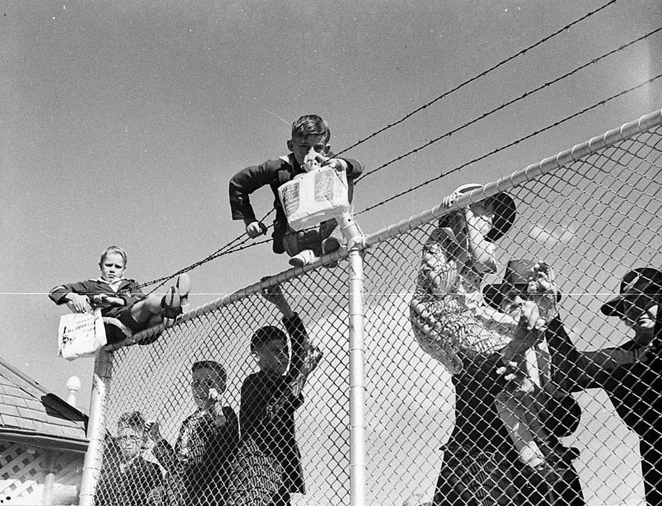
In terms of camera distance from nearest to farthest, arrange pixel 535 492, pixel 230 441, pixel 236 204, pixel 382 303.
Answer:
pixel 535 492
pixel 382 303
pixel 230 441
pixel 236 204

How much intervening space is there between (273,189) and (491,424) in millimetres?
1853

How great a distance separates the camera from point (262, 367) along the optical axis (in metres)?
3.16

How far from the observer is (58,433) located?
17.1 ft

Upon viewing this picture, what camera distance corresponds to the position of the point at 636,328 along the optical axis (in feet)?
7.53

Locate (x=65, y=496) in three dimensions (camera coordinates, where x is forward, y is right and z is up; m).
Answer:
(4.85, -1.80, -1.65)

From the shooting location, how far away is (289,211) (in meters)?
2.82

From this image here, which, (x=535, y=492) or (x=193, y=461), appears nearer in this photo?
(x=535, y=492)

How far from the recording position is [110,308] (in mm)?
4133

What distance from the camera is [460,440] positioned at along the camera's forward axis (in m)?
2.44

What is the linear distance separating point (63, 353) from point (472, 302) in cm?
230

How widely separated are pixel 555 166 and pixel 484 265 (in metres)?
0.42

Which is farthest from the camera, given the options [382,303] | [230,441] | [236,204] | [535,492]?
[236,204]

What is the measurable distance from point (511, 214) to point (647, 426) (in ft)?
2.62

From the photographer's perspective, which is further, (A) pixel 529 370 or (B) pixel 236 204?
(B) pixel 236 204

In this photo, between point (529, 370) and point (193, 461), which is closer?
point (529, 370)

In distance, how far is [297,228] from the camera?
9.19ft

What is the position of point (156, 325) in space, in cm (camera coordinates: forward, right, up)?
(360, -87, -36)

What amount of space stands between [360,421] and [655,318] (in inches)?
40.3

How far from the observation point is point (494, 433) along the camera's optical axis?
2414 mm

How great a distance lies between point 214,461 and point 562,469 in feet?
5.08

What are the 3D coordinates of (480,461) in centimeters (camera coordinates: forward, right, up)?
(237, 49, -69)

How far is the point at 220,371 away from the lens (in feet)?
10.5
